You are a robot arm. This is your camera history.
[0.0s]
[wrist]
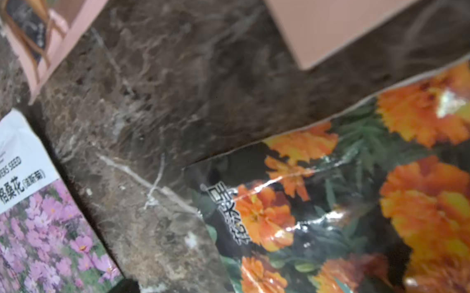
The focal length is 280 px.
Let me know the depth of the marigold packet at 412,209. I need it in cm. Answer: 7.5 centimeters
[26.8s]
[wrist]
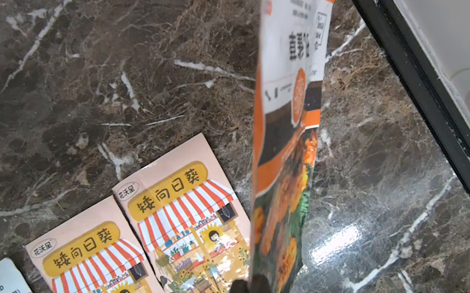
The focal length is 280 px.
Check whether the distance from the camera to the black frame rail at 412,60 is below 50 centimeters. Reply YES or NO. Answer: YES
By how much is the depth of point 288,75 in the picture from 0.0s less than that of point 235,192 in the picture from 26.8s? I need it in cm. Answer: 20.4 centimeters
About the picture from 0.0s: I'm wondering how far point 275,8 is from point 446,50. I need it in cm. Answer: 4.4 centimeters
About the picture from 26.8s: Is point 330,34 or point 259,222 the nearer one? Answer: point 259,222
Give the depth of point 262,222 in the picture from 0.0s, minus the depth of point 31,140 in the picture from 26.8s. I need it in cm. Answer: -19.9 centimeters
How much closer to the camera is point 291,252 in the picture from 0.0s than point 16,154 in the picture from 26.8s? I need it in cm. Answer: 20.4 centimeters
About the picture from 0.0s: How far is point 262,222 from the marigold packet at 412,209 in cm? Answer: 4.9 centimeters
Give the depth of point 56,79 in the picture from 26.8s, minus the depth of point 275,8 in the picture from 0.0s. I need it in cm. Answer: 22.2 centimeters
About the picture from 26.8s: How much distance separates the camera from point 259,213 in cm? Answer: 9.0 centimeters
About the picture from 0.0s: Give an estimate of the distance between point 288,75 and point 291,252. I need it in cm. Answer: 5.9 centimeters
